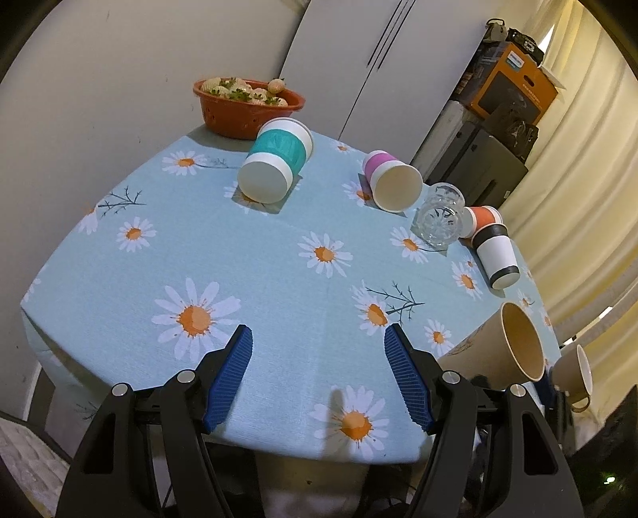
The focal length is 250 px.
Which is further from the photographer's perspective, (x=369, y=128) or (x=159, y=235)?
(x=369, y=128)

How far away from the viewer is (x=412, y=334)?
21.5 centimetres

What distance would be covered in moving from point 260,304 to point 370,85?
153.1cm

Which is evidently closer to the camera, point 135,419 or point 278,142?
point 135,419

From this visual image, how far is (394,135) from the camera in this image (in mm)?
1393

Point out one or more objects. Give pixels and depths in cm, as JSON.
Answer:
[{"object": "pink cup", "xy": [393, 185], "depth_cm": 31.1}]

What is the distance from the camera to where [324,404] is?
149 millimetres

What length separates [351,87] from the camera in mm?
1195

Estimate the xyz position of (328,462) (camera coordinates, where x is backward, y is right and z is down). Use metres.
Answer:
(-0.128, 0.006, 0.134)

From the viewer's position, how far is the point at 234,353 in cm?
9.4

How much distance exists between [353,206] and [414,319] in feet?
0.540

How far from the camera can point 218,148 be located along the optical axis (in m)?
0.298

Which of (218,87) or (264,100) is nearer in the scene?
(218,87)

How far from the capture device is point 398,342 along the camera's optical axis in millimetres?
100

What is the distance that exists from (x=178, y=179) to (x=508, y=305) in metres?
0.346

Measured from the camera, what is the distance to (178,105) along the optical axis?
1.802 feet

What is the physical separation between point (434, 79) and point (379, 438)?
66.17 inches

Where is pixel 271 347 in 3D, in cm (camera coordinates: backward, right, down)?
(-16.3, -3.4, 5.6)
